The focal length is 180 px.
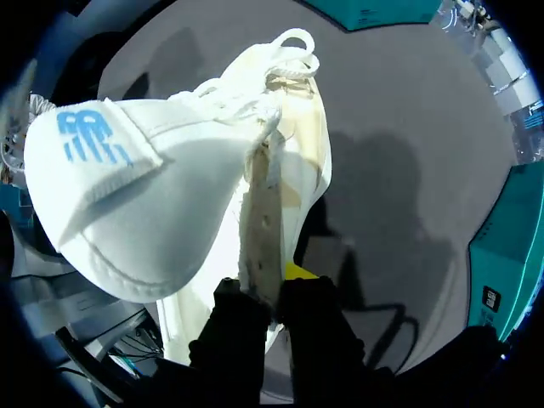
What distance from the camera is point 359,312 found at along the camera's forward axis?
19.1 centimetres

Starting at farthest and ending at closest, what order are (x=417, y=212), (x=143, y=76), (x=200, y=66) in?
1. (x=143, y=76)
2. (x=200, y=66)
3. (x=417, y=212)

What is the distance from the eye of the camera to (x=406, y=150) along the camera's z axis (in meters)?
0.181

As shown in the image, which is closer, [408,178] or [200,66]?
[408,178]

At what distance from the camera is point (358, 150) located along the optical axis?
193 mm

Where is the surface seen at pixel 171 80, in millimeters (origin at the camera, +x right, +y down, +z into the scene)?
(-195, -215, 242)

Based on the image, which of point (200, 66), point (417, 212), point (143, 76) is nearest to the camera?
point (417, 212)

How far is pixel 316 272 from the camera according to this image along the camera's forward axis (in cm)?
20.2

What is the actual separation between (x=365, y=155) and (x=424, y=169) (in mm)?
91

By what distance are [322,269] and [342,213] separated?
72mm

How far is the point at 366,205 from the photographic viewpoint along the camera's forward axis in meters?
0.192

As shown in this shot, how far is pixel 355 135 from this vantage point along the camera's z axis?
0.193 m

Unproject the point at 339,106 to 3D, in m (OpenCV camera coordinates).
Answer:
(0.080, -0.112, 0.196)

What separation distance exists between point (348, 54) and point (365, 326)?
402 millimetres

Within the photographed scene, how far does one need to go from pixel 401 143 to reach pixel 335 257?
0.168 meters

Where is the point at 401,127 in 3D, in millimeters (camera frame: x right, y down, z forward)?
(164, -89, 181)

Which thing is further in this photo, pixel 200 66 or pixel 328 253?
pixel 200 66

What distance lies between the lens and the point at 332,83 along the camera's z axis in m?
0.196

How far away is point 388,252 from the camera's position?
7.33 inches

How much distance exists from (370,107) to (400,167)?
8.6 centimetres

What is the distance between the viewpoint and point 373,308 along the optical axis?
7.37 inches

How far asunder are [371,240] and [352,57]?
0.257m
